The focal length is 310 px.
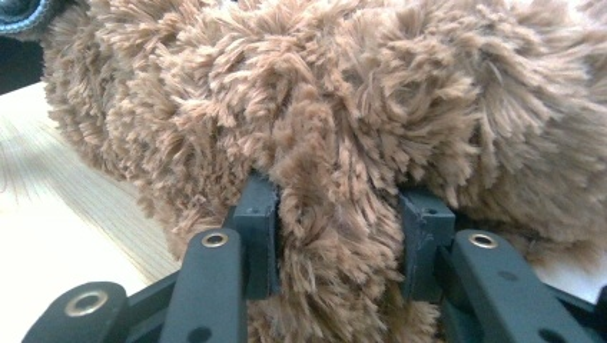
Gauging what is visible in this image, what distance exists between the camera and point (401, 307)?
0.082m

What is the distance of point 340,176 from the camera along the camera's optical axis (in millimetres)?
79

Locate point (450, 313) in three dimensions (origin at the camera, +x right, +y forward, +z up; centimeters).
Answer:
(3.2, 6.8, -3.1)

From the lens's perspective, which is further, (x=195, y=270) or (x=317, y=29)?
(x=317, y=29)

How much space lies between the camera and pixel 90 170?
24.5cm

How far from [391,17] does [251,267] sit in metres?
0.071

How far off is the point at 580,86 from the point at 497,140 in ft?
0.069

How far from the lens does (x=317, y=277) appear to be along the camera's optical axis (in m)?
0.080

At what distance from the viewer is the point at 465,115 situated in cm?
7.6

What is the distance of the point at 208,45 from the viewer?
0.094 meters

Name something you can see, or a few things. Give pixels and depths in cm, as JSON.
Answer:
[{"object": "brown plush toy", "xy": [344, 116], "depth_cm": 8.1}]

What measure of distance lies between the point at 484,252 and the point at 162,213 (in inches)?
3.74

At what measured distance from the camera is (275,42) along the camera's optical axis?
85mm

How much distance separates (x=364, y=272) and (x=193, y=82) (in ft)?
0.239

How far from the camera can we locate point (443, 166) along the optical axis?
80 mm

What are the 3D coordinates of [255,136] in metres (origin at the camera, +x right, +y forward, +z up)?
(-0.013, 0.085, 0.009)
